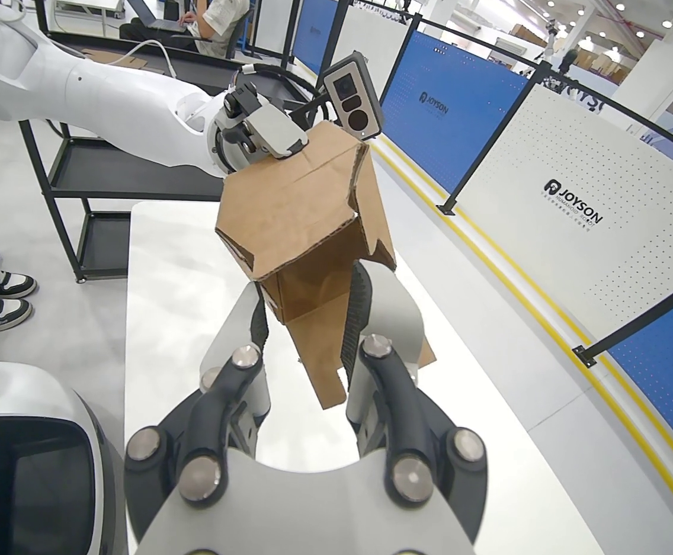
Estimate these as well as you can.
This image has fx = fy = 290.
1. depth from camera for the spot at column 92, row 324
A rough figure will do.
About 0.8 metres.
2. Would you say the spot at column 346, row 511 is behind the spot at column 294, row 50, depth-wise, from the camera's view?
No.
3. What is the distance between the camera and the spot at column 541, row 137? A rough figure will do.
About 1.6 metres.
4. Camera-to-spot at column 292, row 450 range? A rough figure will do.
About 0.4 metres.
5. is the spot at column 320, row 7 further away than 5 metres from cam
No.
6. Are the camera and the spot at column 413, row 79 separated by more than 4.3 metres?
No.
